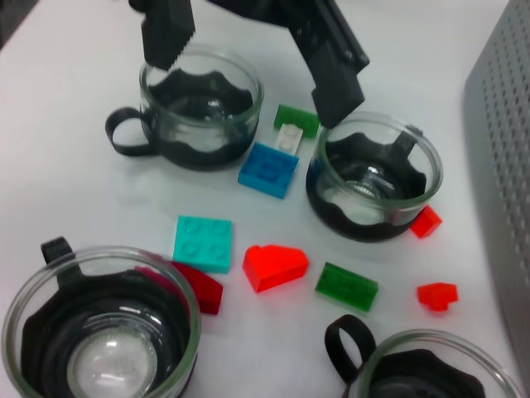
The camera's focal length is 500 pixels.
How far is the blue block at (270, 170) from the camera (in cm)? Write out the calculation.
True span ≈ 3.1 cm
Endpoints: (245, 161), (291, 178)
Span in pixels = sqrt((291 - 245)^2 + (178 - 161)^2) = 49 px
Distance = focal length * true span / span in pixels = 500 * 3.1 / 49 = 31.6 cm
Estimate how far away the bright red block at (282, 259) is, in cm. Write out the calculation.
True span ≈ 3.4 cm
Endpoints: (246, 272), (303, 252)
Span in pixels = sqrt((303 - 246)^2 + (272 - 252)^2) = 60 px
Distance = focal length * true span / span in pixels = 500 * 3.4 / 60 = 28.3 cm
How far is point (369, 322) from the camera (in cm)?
27.9
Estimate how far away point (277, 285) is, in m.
0.282
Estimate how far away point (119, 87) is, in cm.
36.1
